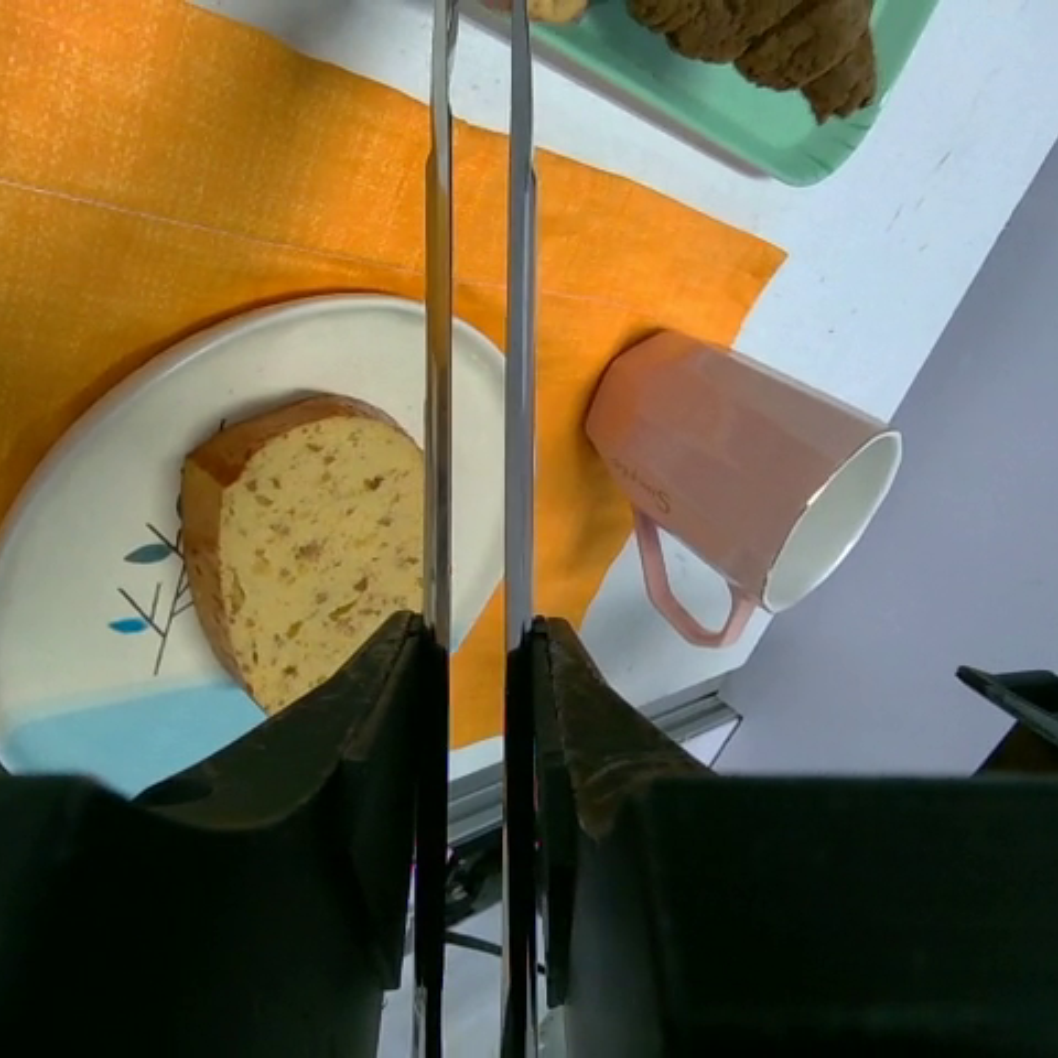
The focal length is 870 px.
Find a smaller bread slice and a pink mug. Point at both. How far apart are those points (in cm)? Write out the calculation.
Smaller bread slice: pixel (300, 497), depth ≈ 24.7 cm
Pink mug: pixel (732, 457), depth ≈ 32.2 cm
Offset in the image plane ≈ 14.3 cm
Depth offset = 32.2 − 24.7 = 7.5 cm
Total distance = √(offset in the image plane² + depth offset²) = √(14.3² + 7.5²) = 16.1 cm
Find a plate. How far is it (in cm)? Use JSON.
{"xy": [100, 682], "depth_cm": 26.5}
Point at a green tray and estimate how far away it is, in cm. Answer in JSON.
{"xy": [761, 131], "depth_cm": 34.8}
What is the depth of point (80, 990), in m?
0.041
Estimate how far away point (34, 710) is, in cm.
25.4
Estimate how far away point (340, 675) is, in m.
0.112
